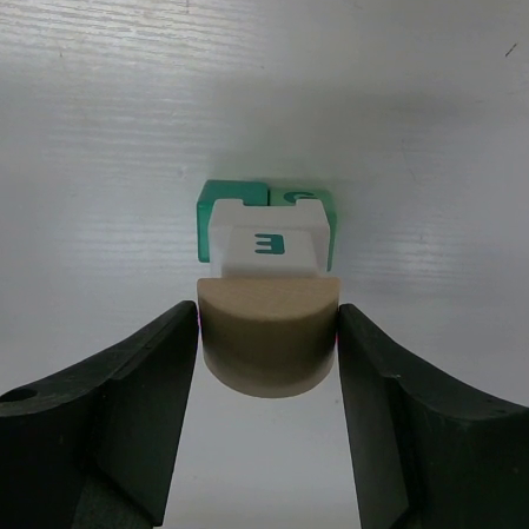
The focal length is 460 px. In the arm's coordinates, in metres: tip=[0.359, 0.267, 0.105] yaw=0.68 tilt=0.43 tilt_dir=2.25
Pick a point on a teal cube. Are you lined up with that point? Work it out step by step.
Teal cube: pixel (253, 192)
Going straight down, the gripper lands at: (265, 313)
Gap right in the picture ≈ -0.009 m
Gap up in the picture ≈ 0.016 m
Picture right, in the arm's axes = (cos(yaw), sin(yaw)) = (cos(0.68), sin(0.68)) = (0.778, 0.629)
Picture up, in the arm's axes = (-sin(yaw), cos(yaw)) = (-0.629, 0.778)
Move = gap right × picture right + gap up × picture up = -0.009 × (0.778, 0.629) + 0.016 × (-0.629, 0.778) = (-0.017, 0.007) m
Target = tip + move = (0.359, 0.267) + (-0.017, 0.007) = (0.342, 0.274) m
Distance to move = √((-0.017)² + 0.007²) = 0.018 m
Lined up (within 0.02 m)? 0.018 < 0.02, so yes
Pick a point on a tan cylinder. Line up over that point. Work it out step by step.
Tan cylinder: pixel (269, 328)
Going straight down, the gripper lands at: (265, 313)
Gap right in the picture ≈ 0.002 m
Gap up in the picture ≈ 0.006 m (as if seen from straight overhead; perspective puts the point's pixel below the landing spot)
Picture right, in the arm's axes = (cos(yaw), sin(yaw)) = (cos(0.68), sin(0.68)) = (0.778, 0.629)
Picture up, in the arm's axes = (-sin(yaw), cos(yaw)) = (-0.629, 0.778)
Move = gap right × picture right + gap up × picture up = 0.002 × (0.778, 0.629) + 0.006 × (-0.629, 0.778) = (-0.002, 0.006) m
Target = tip + move = (0.359, 0.267) + (-0.002, 0.006) = (0.357, 0.273) m
Distance to move = √((-0.002)² + 0.006²) = 0.006 m
Lined up to begin with (within 0.02 m)? 0.006 < 0.02, so yes
